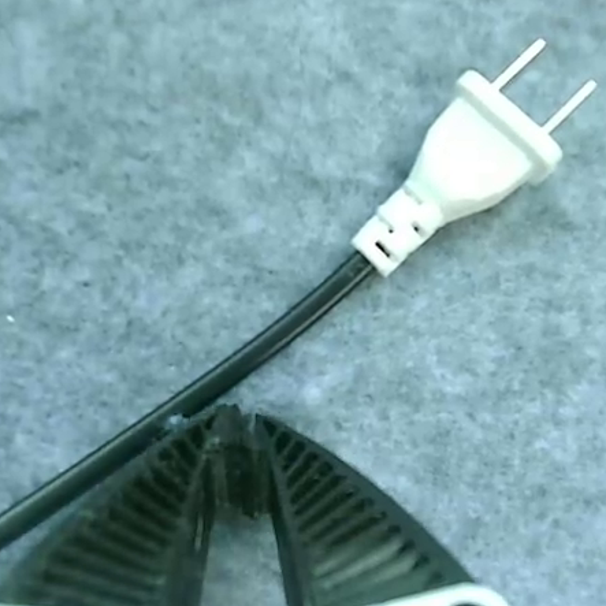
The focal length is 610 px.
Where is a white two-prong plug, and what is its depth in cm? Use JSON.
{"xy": [483, 149], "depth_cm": 11.2}
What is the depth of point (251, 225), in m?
0.121
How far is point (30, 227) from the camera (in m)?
0.118
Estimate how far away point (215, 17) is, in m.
0.121
